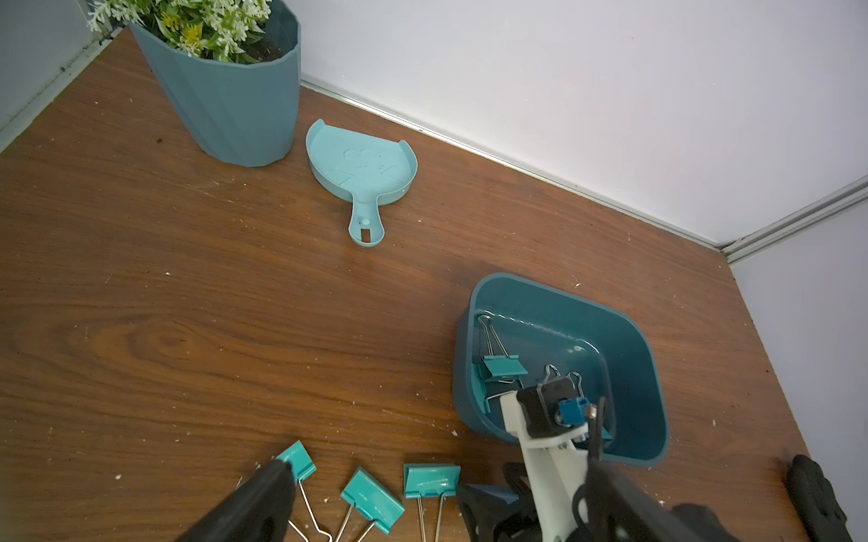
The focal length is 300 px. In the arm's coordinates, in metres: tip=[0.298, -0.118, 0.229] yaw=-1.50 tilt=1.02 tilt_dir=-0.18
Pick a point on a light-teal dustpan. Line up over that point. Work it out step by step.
Light-teal dustpan: at (363, 166)
Going straight down, the gripper lands at: (343, 466)
Error right in the picture ≈ -0.021 m, after correcting for the viewing angle (in raw pixels, the point is right of the landing spot)
Error up in the picture ≈ 0.331 m
Picture right, in the arm's axes = (cos(yaw), sin(yaw)) = (cos(-1.50), sin(-1.50)) = (0.071, -0.997)
Picture up, in the arm's axes = (-sin(yaw), cos(yaw)) = (0.997, 0.071)
Move = error right · picture right + error up · picture up = -0.021 · (0.071, -0.997) + 0.331 · (0.997, 0.071) = (0.329, 0.044) m
New position = tip + move = (0.298, -0.118) + (0.329, 0.044) = (0.627, -0.074) m
Distance to move = √(0.329² + 0.044²) = 0.332 m
Lined up before moving (within 0.02 m)? 0.332 ≥ 0.02, so no
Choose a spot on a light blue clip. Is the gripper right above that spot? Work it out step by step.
Light blue clip: at (303, 464)
Going straight down, the gripper lands at: (343, 466)
Error right in the picture ≈ -0.034 m
Error up in the picture ≈ 0.001 m
Picture right, in the arm's axes = (cos(yaw), sin(yaw)) = (cos(-1.50), sin(-1.50)) = (0.071, -0.997)
Picture up, in the arm's axes = (-sin(yaw), cos(yaw)) = (0.997, 0.071)
Move = error right · picture right + error up · picture up = -0.034 · (0.071, -0.997) + 0.001 · (0.997, 0.071) = (-0.001, 0.034) m
New position = tip + move = (0.298, -0.118) + (-0.001, 0.034) = (0.297, -0.084) m
Distance to move = √((-0.001)² + 0.034²) = 0.034 m
Lined up (within 0.02 m)? 0.034 ≥ 0.02, so no
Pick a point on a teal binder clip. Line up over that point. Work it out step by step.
Teal binder clip: at (429, 480)
Going straight down, the gripper lands at: (343, 466)
Error right in the picture ≈ 0.077 m
Error up in the picture ≈ -0.012 m
Picture right, in the arm's axes = (cos(yaw), sin(yaw)) = (cos(-1.50), sin(-1.50)) = (0.071, -0.997)
Picture up, in the arm's axes = (-sin(yaw), cos(yaw)) = (0.997, 0.071)
Move = error right · picture right + error up · picture up = 0.077 · (0.071, -0.997) + (-0.012) · (0.997, 0.071) = (-0.006, -0.078) m
New position = tip + move = (0.298, -0.118) + (-0.006, -0.078) = (0.292, -0.196) m
Distance to move = √((-0.006)² + (-0.078)²) = 0.078 m
Lined up before moving (within 0.02 m)? 0.078 ≥ 0.02, so no
